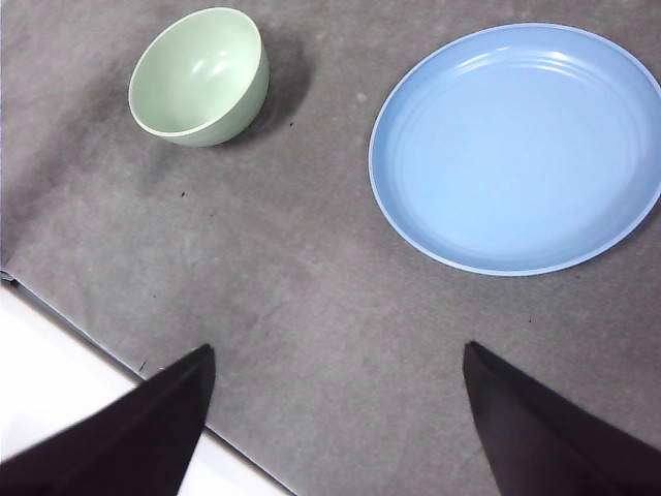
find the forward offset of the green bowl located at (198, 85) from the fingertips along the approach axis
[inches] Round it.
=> 15 in or so.
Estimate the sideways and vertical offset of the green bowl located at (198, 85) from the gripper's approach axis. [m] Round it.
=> Shift 0.14 m to the left and 0.05 m up.
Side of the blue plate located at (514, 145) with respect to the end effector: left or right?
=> It's right for the blue plate located at (514, 145).
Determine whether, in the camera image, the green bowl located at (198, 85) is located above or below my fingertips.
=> The green bowl located at (198, 85) appears above the fingertips in the camera image.
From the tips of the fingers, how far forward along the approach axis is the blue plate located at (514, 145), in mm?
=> 247 mm along the approach axis.
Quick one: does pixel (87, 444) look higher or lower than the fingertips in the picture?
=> Pixel (87, 444) is lower in the picture.
